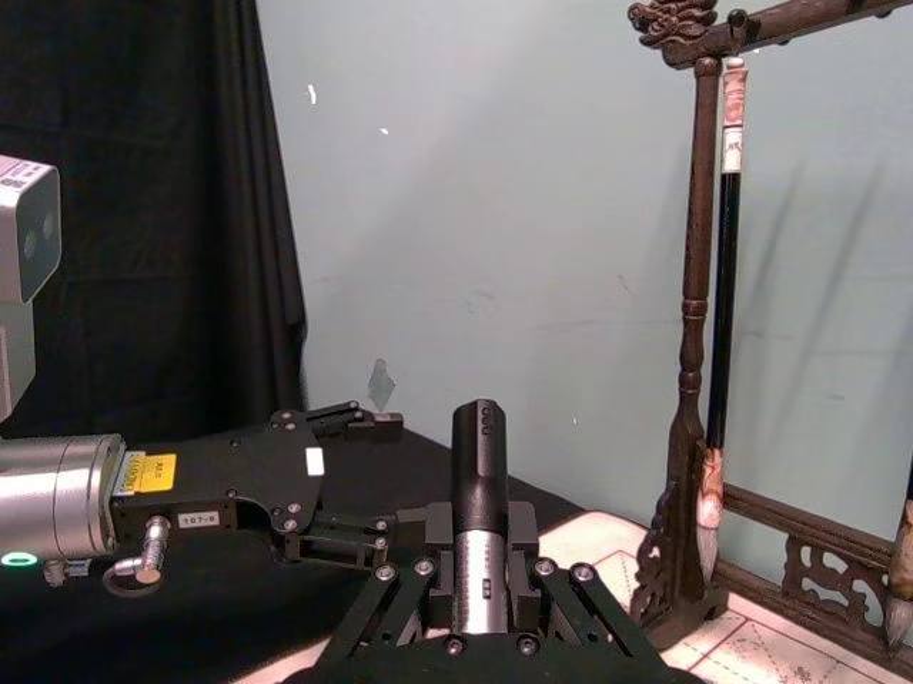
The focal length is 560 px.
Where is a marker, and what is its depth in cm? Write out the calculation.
Pixel: (478, 499)
Opposite edges: (452, 517), (507, 517)
Span in pixels = 507 − 452 = 55 px
True span ≈ 1.5 cm
Depth = focal length × true span / span in pixels = 560 × 1.5 / 55 = 15.3 cm
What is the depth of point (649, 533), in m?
0.317
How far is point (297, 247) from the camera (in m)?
0.934
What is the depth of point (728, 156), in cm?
25.6
